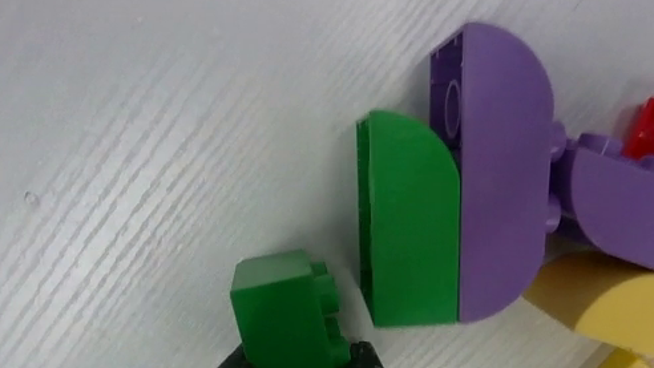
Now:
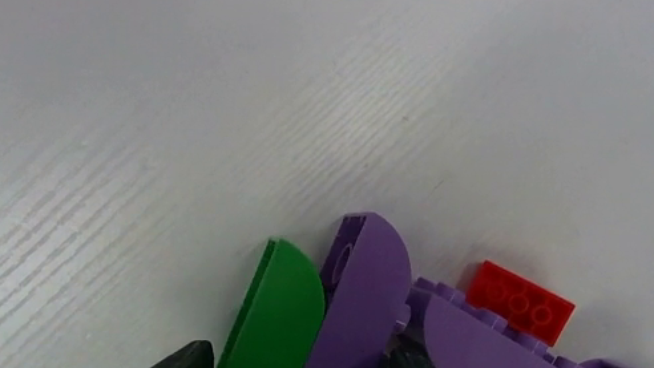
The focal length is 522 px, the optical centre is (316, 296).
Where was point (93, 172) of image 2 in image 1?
[155, 53]
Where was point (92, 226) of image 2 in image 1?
[164, 120]
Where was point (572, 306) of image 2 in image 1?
out of view
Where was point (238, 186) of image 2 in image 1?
[324, 44]
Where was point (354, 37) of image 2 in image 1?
out of view
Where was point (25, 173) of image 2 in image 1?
[83, 68]
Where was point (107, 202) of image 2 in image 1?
[176, 88]
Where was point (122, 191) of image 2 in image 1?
[191, 73]
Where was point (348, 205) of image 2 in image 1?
hidden
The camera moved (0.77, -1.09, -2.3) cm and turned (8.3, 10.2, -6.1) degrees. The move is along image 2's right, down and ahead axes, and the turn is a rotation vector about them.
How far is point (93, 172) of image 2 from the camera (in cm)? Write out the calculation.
Match in image 1: (155, 53)
Lens distortion: small
With the camera's turn undone = (155, 53) rotated by (-8.3, -10.2, 6.1) degrees = (83, 106)
Disparity in y = 106 - 172 = -66 px
Pixels from centre = 106 - 296 = -190 px
Depth = (focal length * move down - pixels from centre * move ahead) / disparity = (522 * (-1.09) - (-190) * (-2.3)) / (-66) = (-568.98 - 437) / (-66) = -1005.98 / (-66) = 15.2 cm
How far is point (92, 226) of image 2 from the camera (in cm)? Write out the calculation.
Match in image 1: (164, 120)
Lens distortion: small
With the camera's turn undone = (164, 120) rotated by (-8.3, -10.2, 6.1) degrees = (82, 172)
Disparity in y = 172 - 226 = -54 px
Pixels from centre = 172 - 296 = -124 px
Depth = (focal length * move down - pixels from centre * move ahead) / disparity = (522 * (-1.09) - (-124) * (-2.3)) / (-54) = (-568.98 - 285.2) / (-54) = -854.18 / (-54) = 15.8 cm
